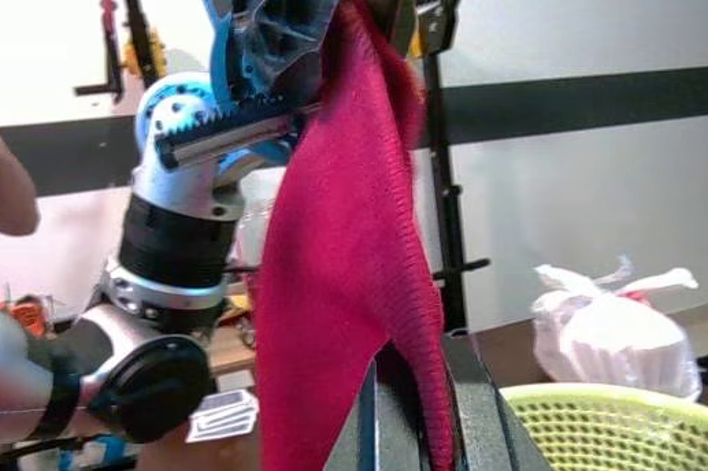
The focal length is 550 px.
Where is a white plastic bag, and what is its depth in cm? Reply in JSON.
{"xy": [597, 336], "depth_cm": 63.2}
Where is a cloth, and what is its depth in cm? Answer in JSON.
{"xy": [344, 281], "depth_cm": 10.9}
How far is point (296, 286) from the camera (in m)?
0.137
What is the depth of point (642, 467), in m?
0.478
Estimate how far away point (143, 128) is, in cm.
28.1
